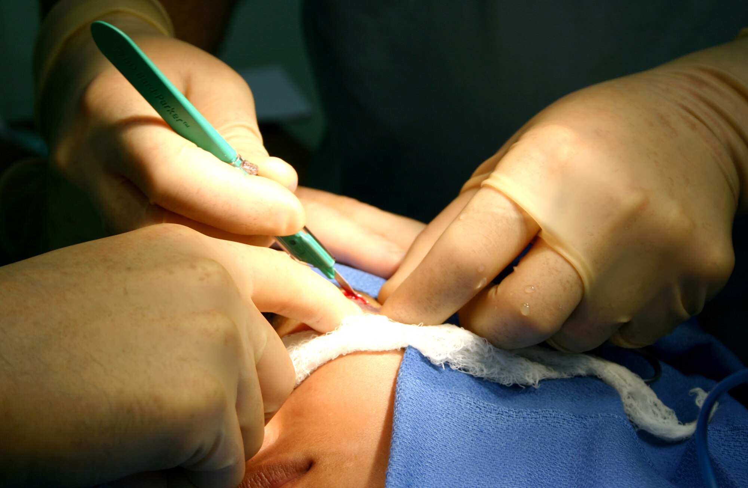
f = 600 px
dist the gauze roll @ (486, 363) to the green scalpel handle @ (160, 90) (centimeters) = 17.3
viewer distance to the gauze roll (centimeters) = 25.5
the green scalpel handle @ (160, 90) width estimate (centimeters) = 1.2
